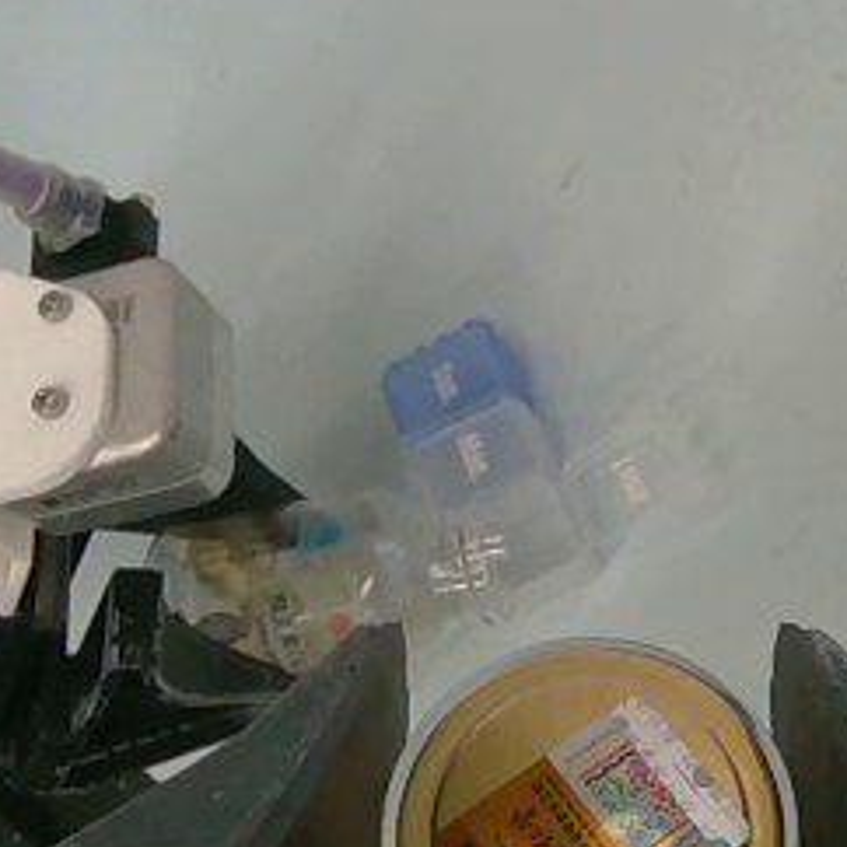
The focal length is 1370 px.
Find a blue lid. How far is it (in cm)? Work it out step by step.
Pixel: (460, 372)
Edges: (387, 395), (519, 358)
Size in the image = √((519 - 387)² + (395 - 358)²) = 137 px
True size ≈ 4.2 cm
Distance = focal length · true size / size in the image = 1370 · 4.2 / 137 = 42.0 cm
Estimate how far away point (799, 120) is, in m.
0.417
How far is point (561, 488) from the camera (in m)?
0.409
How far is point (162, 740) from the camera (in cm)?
33.1
